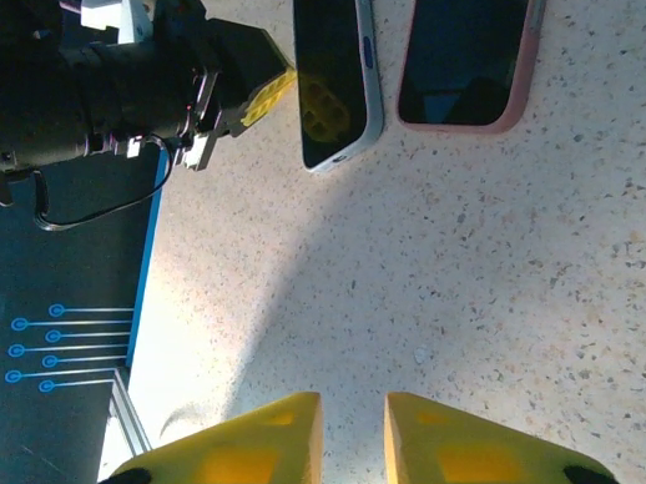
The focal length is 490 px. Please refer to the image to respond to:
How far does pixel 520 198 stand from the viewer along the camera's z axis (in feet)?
0.668

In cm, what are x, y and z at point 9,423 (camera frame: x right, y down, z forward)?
(-41.2, 23.9, 66.0)

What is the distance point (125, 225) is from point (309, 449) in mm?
650

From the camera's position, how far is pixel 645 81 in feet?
0.542

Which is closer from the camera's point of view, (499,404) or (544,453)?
(544,453)

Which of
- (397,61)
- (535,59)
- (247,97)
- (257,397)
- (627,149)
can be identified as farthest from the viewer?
(257,397)

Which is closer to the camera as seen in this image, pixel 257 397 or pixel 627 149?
pixel 627 149

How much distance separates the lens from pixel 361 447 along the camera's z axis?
0.899 feet

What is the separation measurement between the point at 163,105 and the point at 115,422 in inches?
22.40

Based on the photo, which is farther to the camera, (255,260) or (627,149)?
(255,260)

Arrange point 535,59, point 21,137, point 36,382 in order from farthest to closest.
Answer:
point 36,382
point 21,137
point 535,59

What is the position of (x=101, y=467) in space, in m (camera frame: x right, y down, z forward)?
(-0.329, 0.335, 0.740)

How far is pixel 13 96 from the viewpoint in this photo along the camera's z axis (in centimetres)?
23.2

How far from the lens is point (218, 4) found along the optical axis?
0.506 metres

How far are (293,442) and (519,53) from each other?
0.187 meters

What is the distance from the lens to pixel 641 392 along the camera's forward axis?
160 mm

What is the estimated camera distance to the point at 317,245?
12.77 inches

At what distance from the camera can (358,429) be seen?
0.277m

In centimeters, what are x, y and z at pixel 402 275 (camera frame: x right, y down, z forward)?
(4.2, 1.7, 25.8)

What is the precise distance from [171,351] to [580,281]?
455mm

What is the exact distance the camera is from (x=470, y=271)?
222 millimetres

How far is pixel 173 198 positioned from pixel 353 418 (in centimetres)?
37.7

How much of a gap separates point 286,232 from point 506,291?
0.188m
